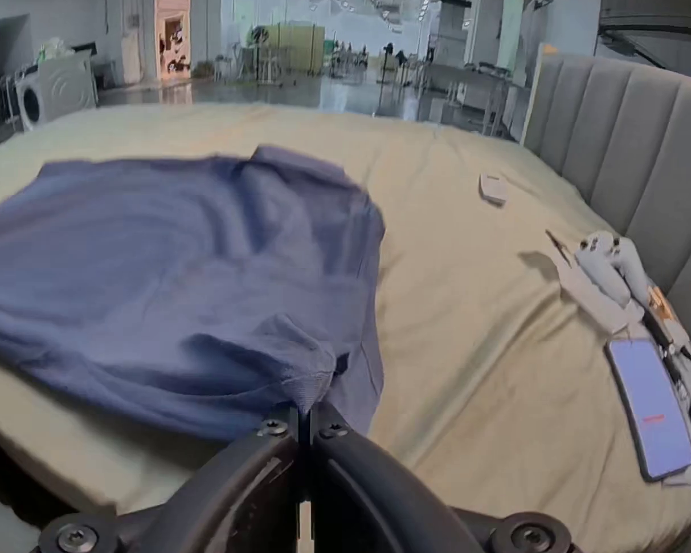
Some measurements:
I'd like the distance from the camera to the spot at pixel (416, 221).
1. 0.92 m 2. 0.43 m
2.
What's the depth of the spot at pixel (144, 72) in this frame?
1. 0.91 m 2. 3.05 m 3. 5.58 m 4. 1.66 m
3.
Say the depth of the spot at pixel (190, 252).
1. 0.52 m 2. 0.17 m 3. 0.30 m
3.
Which is closest to the camera between the spot at pixel (392, 406) and the spot at pixel (160, 47)?
1. the spot at pixel (392, 406) 2. the spot at pixel (160, 47)
1.
Report the depth value at the spot at pixel (183, 382).
1. 0.26 m 2. 0.16 m
2.
